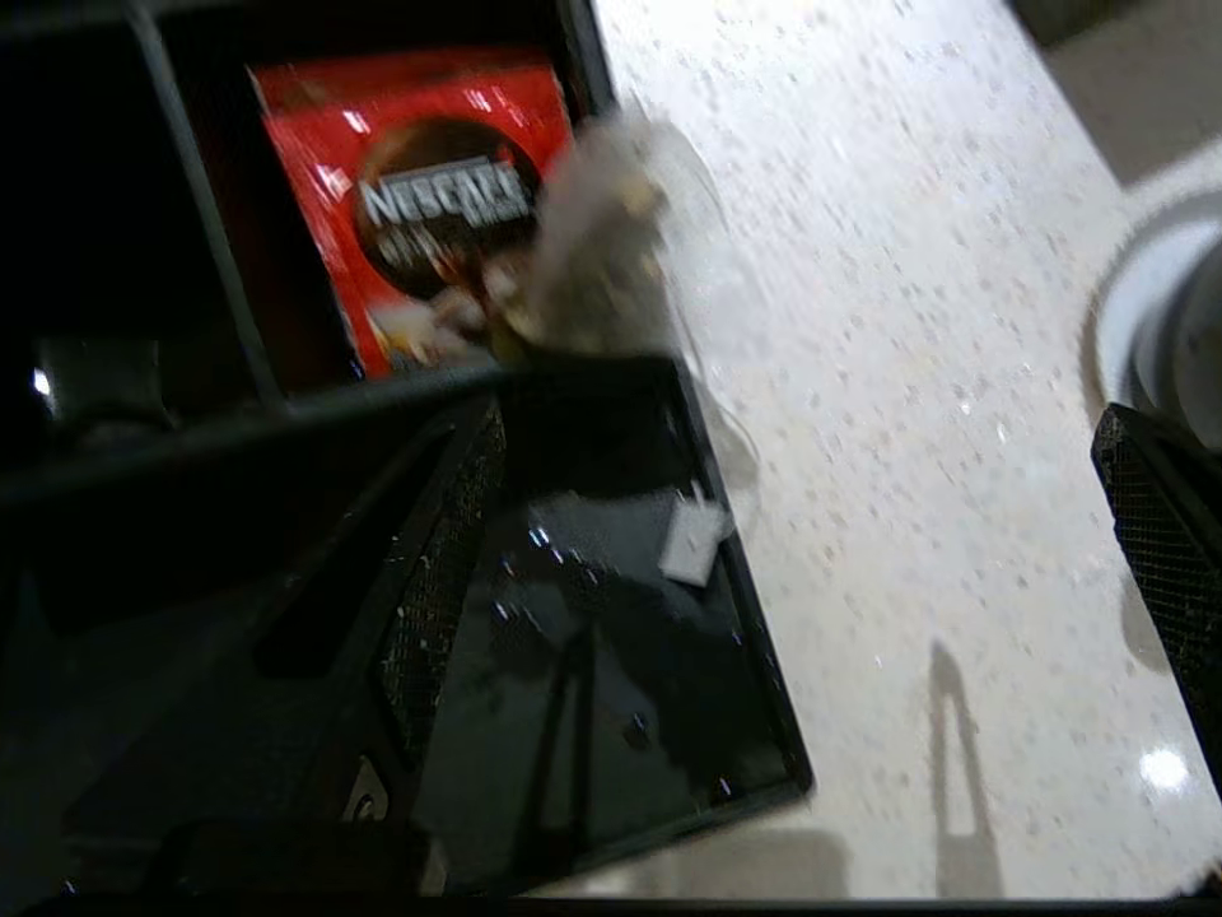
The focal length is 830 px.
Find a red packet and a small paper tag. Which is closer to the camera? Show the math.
Red packet: pixel (428, 192), depth ≈ 19.2 cm
Small paper tag: pixel (691, 541), depth ≈ 22.4 cm
Depths: 19.2 < 22.4
Closer to the camera: red packet
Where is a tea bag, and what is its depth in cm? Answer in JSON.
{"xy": [591, 274], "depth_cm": 15.8}
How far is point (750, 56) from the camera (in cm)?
25.9
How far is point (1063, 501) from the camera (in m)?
0.253
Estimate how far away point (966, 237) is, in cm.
25.9
